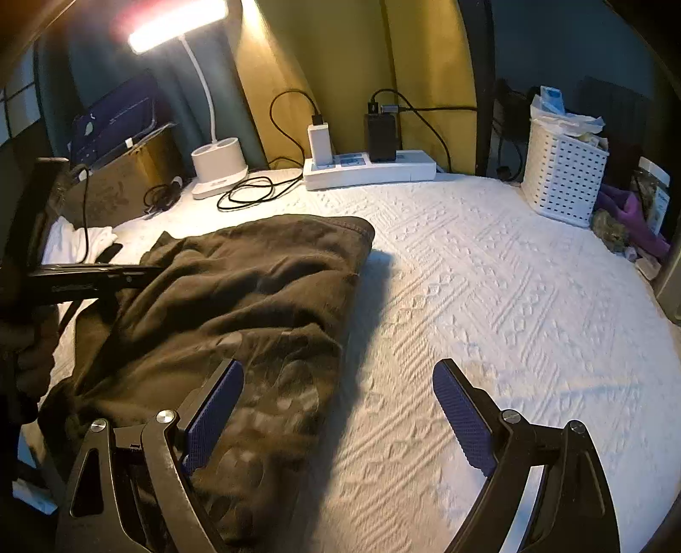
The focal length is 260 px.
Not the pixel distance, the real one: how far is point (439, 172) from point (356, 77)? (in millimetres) Estimated: 189 millimeters.
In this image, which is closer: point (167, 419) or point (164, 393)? Point (167, 419) is nearer the lens.
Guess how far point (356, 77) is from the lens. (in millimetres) It's about 275 millimeters away.
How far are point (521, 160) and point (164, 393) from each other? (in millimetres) Estimated: 481 millimeters.
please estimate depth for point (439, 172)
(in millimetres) It's 347 millimeters away.
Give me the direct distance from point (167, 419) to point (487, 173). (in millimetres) roughly 445 millimeters
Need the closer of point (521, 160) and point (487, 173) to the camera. Point (521, 160), by the look of it.
